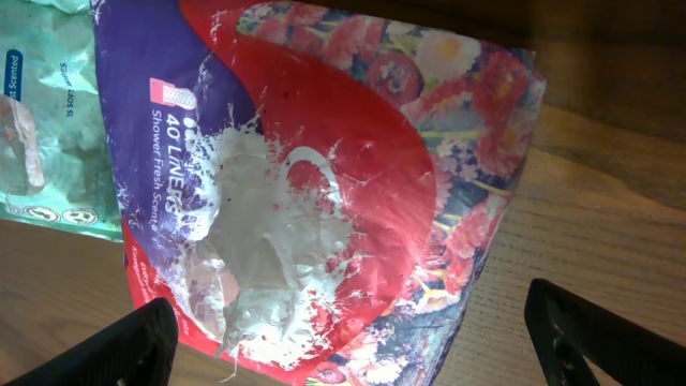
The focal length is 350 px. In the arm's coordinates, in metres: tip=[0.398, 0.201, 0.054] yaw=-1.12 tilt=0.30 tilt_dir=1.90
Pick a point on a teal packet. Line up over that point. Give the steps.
Teal packet: pixel (58, 194)
Where the gripper would land: (341, 314)
Error right in the image: about -0.136 m
Error up in the image: about 0.010 m
Image right, in the arm's axes = (cos(yaw), sin(yaw)) = (cos(-1.12), sin(-1.12)) = (0.436, -0.900)
Image up, in the arm's axes = (-sin(yaw), cos(yaw)) = (0.900, 0.436)
Move = error right * image right + error up * image up = -0.136 * (0.436, -0.900) + 0.010 * (0.900, 0.436) = (-0.050, 0.127) m
Goal = tip + move = (0.398, 0.201) + (-0.050, 0.127) = (0.348, 0.328) m
Length of the move = sqrt((-0.050)^2 + 0.127^2) = 0.136 m
Lined up to begin with (within 0.02 m)? 0.136 >= 0.02, so no
